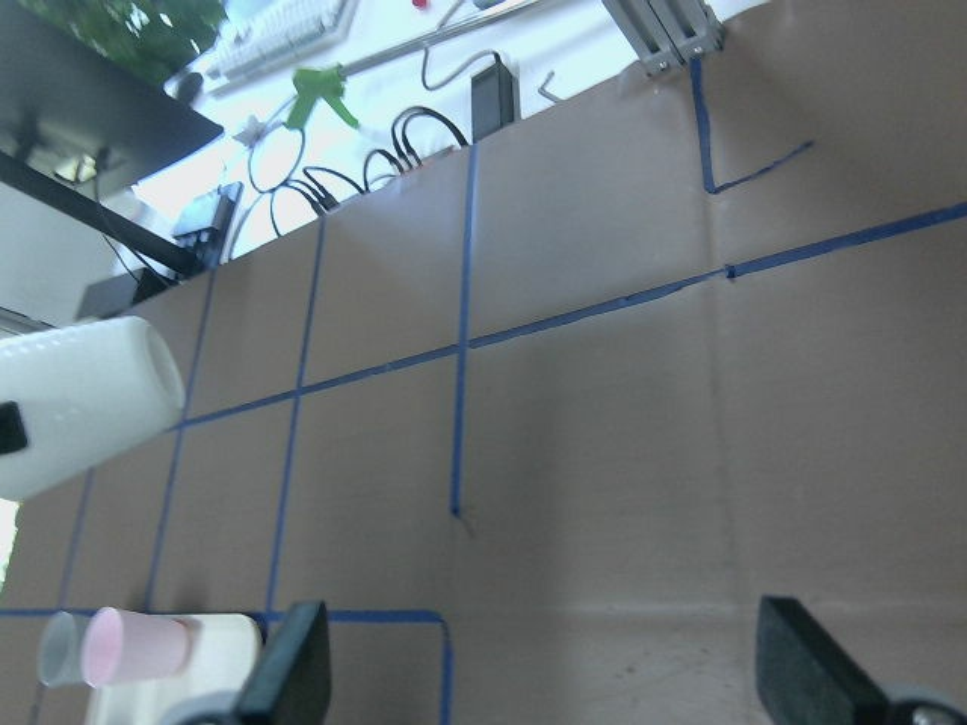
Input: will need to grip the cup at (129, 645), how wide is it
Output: 65 mm
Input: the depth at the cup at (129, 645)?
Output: 709 mm
